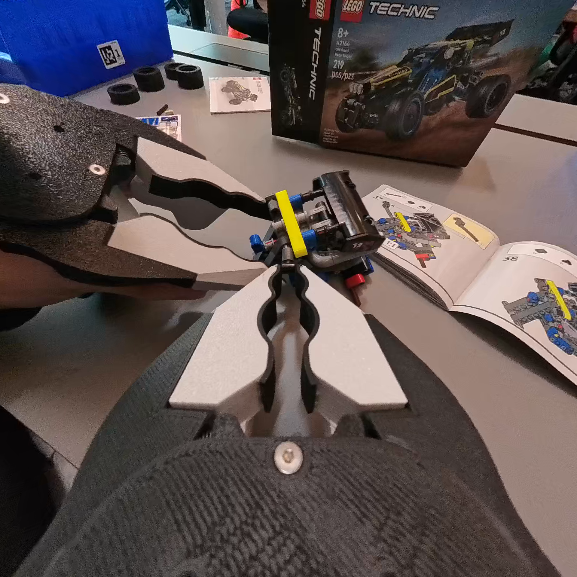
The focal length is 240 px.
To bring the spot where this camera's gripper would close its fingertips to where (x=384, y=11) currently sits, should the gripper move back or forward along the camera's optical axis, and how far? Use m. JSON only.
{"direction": "forward", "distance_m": 0.066}

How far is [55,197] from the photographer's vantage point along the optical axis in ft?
0.33

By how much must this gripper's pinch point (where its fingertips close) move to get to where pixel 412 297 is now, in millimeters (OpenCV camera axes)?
(103, 22, 50)

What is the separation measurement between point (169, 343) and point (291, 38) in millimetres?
320

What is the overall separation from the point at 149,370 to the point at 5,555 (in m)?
0.16

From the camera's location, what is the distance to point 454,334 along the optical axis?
18.5cm

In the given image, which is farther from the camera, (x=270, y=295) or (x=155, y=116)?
(x=155, y=116)

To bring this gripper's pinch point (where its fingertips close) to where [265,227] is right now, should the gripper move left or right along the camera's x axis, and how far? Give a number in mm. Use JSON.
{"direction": "left", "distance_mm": 23}

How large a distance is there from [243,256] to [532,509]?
9.63 inches

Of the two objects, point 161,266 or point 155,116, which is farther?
point 155,116

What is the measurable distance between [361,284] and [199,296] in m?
0.12

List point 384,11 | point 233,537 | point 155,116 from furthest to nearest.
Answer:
point 155,116 > point 384,11 > point 233,537

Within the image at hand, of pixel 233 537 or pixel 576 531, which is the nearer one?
pixel 233 537

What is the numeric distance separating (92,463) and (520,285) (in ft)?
0.86

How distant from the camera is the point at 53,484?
0.15 meters

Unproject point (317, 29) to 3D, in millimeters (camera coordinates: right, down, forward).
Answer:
(29, -256, 239)

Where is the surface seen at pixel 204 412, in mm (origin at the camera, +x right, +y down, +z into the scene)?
(-21, 32, 62)

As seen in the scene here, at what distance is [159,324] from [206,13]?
3.00 metres

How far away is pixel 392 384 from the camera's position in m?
0.07

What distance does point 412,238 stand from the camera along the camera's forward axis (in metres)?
0.23

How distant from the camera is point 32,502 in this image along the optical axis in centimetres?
14.2

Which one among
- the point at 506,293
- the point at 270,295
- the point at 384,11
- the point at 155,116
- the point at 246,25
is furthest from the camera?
the point at 246,25

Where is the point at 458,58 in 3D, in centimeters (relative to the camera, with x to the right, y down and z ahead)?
(16.2, -21.9, 23.0)

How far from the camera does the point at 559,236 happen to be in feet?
0.81

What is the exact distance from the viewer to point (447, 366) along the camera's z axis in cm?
17.1

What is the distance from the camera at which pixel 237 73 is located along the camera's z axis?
46.8cm

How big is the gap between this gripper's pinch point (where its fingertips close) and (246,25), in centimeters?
263.3
